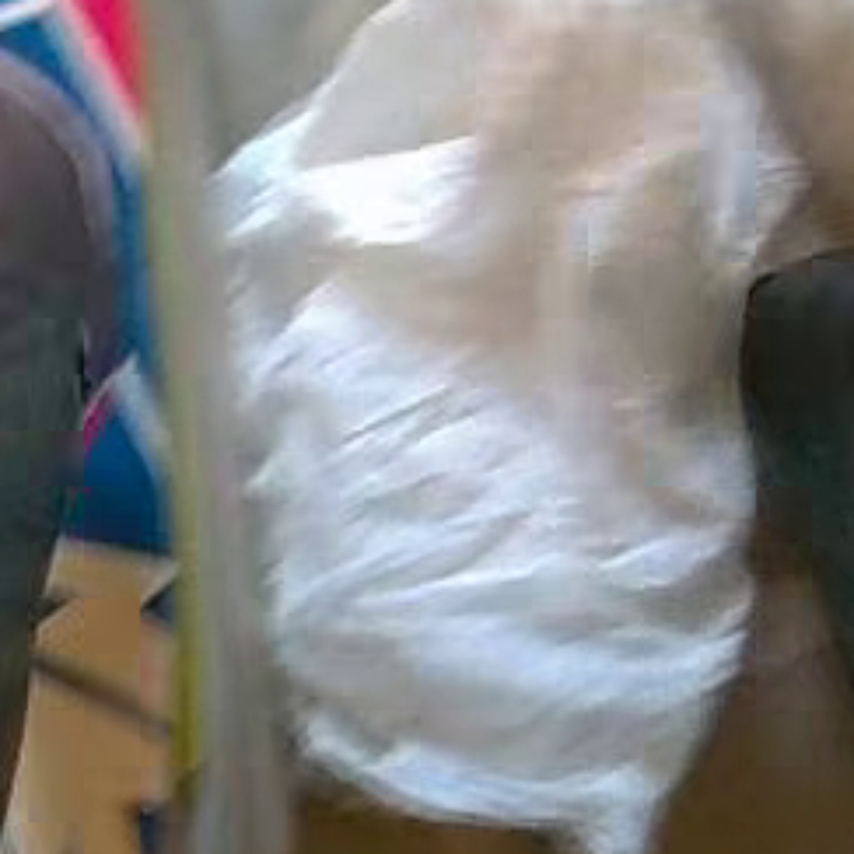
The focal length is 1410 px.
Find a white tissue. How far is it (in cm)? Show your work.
Location: (495, 246)
Edge pixels: (234, 341), (735, 399)
Span in pixels = √((735 − 234)² + (399 − 341)²) = 504 px
Actual span ≈ 3.8 cm
Depth = focal length × actual span ÷ span in pixels = 1410 × 3.8 ÷ 504 = 10.6 cm
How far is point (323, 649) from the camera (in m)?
0.102
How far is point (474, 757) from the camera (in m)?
0.101
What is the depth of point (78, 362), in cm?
10.4
